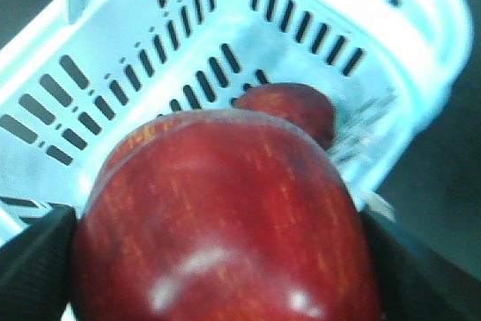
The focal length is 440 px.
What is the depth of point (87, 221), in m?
0.105
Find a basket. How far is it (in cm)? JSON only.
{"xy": [177, 22], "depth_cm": 35.4}
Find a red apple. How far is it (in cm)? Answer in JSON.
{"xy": [220, 244], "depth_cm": 8.5}
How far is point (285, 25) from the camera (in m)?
0.383
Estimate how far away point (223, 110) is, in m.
0.115
